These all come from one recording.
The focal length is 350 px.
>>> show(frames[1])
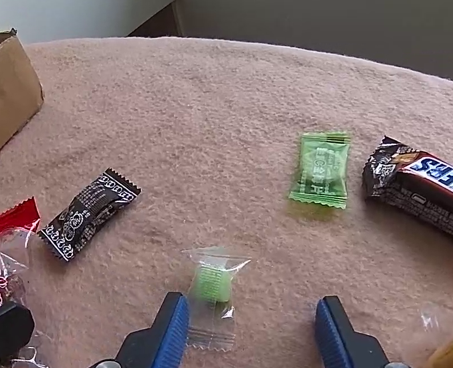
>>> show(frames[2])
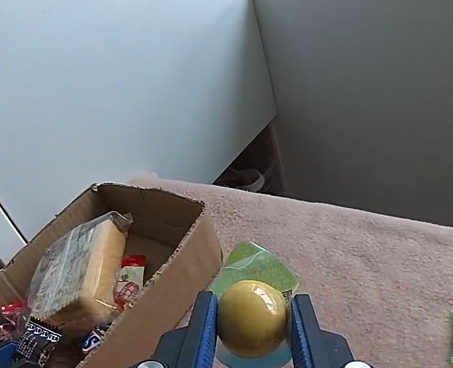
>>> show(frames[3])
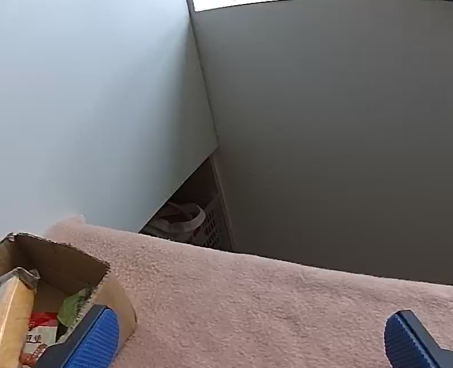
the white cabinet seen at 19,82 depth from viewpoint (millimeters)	376
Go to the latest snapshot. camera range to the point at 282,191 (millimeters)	807
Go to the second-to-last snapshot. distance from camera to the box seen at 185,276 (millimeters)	262
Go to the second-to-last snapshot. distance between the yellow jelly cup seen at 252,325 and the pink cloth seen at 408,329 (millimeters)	167
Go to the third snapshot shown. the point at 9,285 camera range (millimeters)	237
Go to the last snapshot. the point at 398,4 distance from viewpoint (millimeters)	490
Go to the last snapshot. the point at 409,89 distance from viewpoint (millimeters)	555
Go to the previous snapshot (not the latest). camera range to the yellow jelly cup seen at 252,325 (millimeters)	107
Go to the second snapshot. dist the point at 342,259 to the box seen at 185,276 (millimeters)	130
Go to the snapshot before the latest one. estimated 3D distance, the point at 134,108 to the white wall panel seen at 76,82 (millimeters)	106
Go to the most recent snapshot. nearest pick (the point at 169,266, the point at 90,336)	point at 90,336
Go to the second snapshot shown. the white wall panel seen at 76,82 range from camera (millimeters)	409
